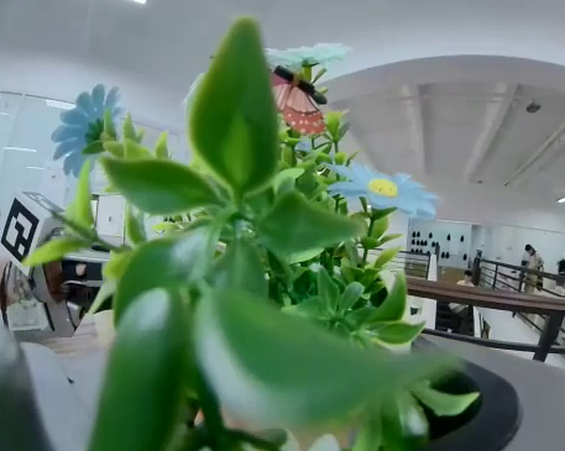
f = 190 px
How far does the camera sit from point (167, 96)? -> 2.19 m
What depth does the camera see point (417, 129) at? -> 3.20 m
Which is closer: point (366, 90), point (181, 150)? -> Point (366, 90)
